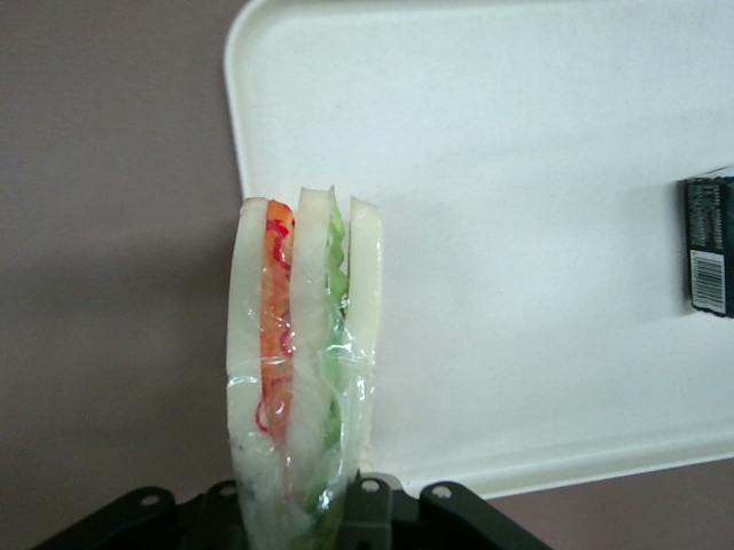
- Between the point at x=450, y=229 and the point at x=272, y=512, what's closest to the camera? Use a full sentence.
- Of the two, the point at x=450, y=229 and the point at x=272, y=512, the one nearest the camera is the point at x=272, y=512.
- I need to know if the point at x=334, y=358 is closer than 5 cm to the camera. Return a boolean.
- false
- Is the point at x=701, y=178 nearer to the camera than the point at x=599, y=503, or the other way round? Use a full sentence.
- Checking the point at x=599, y=503 against the point at x=701, y=178, the one with less depth is the point at x=701, y=178.
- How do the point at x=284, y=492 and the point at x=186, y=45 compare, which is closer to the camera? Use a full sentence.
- Between the point at x=284, y=492 and the point at x=186, y=45, the one that comes first in depth is the point at x=284, y=492.
